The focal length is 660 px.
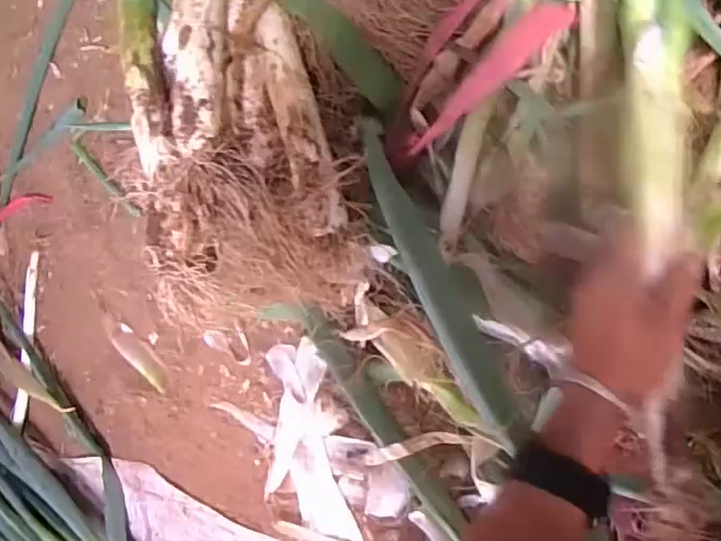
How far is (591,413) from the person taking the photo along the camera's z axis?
33.9 centimetres

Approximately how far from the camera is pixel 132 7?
0.471m

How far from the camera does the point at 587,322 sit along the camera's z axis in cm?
37.1

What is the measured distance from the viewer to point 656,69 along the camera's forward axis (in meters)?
0.364

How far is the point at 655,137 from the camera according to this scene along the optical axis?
0.373 metres

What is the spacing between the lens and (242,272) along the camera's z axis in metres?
0.457

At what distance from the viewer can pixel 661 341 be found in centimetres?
34.8

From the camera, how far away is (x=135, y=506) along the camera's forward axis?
33.89 inches

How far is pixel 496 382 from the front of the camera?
46.9 cm

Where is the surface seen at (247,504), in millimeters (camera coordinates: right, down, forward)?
(-152, 268, 755)
